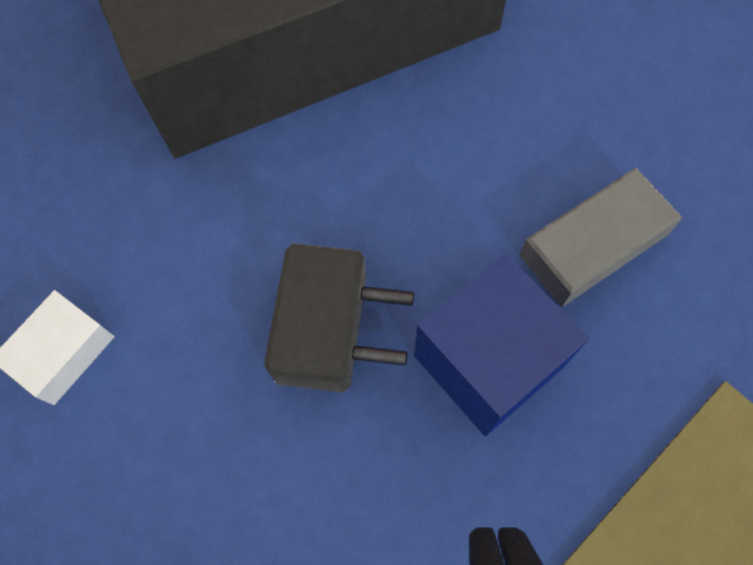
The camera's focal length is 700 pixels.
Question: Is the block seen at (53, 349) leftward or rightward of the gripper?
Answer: Hmm, left.

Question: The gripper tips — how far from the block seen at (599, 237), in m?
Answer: roughly 0.113 metres

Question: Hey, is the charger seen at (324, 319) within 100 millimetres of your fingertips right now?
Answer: yes

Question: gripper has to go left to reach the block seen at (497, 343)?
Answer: no

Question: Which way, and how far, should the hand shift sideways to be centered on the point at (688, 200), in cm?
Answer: Close to 8.5 centimetres right.

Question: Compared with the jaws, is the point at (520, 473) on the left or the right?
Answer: From what I can see, right.

